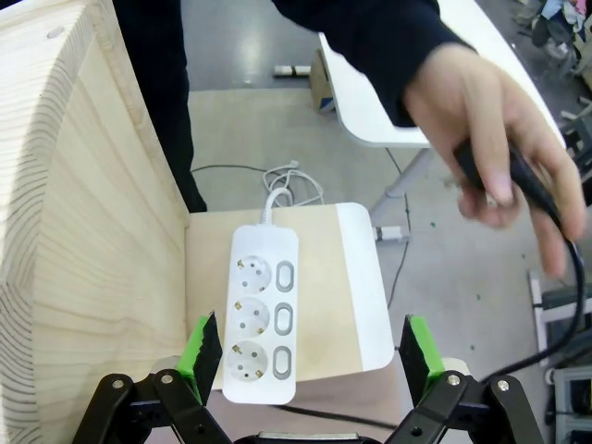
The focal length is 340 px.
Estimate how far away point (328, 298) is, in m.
0.357
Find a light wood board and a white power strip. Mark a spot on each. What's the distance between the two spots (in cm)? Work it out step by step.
Light wood board: pixel (93, 215), depth ≈ 12.8 cm
White power strip: pixel (262, 307), depth ≈ 30.9 cm
Gap across the image ≈ 9.7 cm
Depth gap = 30.9 − 12.8 = 18.1 cm
Straight-line distance = √(gap across the image² + depth gap²) = √(9.7² + 18.1²) = 20.5 cm
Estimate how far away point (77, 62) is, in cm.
10.0
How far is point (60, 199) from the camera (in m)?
0.099
